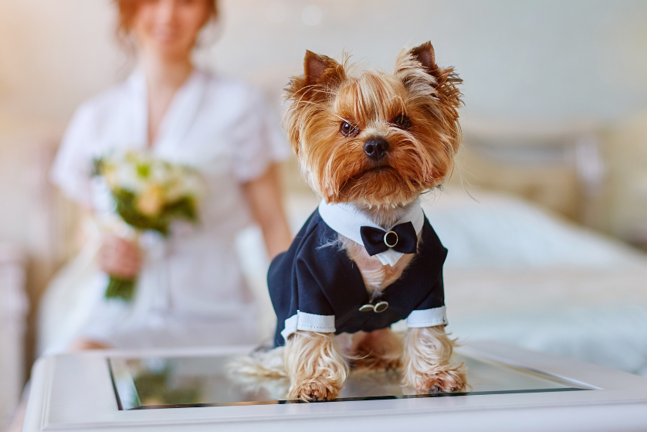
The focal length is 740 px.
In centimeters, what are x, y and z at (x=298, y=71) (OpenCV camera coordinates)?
(-11, -61, 310)

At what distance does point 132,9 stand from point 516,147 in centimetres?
247

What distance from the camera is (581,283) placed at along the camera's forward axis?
2308 millimetres

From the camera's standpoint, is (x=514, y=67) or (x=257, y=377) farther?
(x=514, y=67)

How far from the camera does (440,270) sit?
0.78m

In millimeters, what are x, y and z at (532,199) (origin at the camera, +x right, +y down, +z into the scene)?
(1051, -82, 3672)

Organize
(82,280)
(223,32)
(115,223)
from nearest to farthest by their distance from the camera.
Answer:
(115,223), (82,280), (223,32)

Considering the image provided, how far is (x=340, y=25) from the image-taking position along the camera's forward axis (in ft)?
11.7

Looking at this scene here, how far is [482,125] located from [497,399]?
308 centimetres

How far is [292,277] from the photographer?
0.76 metres

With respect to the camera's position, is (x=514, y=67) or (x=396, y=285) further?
(x=514, y=67)

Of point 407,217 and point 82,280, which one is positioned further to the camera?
point 82,280

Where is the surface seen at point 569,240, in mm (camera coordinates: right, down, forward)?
(991, 100, 2942)

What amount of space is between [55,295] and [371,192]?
2.30 metres

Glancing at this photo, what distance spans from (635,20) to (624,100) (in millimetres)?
432

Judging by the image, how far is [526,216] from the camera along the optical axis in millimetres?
3065

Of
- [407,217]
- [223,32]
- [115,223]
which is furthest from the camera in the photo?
[223,32]

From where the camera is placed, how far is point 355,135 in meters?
0.70

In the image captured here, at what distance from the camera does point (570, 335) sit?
66.5 inches

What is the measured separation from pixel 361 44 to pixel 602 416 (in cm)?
310

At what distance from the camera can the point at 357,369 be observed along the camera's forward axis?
0.86 metres

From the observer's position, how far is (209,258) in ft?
5.83

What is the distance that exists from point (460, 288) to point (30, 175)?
1.90 meters
